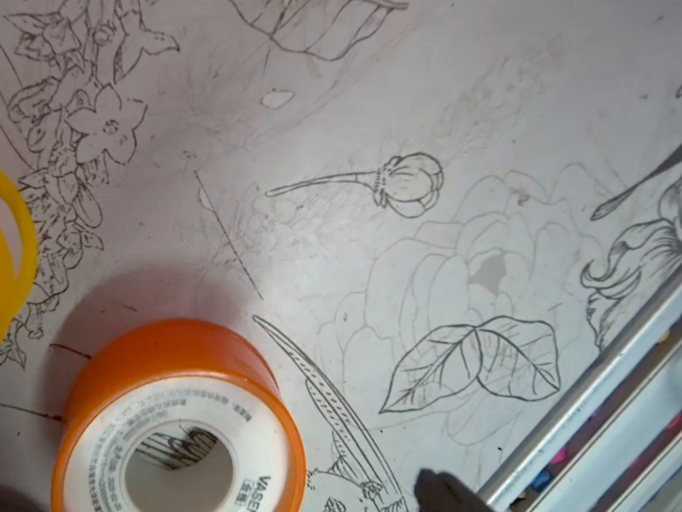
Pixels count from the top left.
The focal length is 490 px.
1. Say which is nearer to the lens: point (597, 9) or point (188, 379). Reply in plain English.
Point (188, 379), by the look of it.
2. Say which is nearer to the lens: point (370, 98) or point (592, 143). Reply in plain English.
Point (370, 98), by the look of it.
3. Say which is nearer to the lens: point (393, 46) or point (568, 277). Reply in plain English.
Point (393, 46), by the look of it.
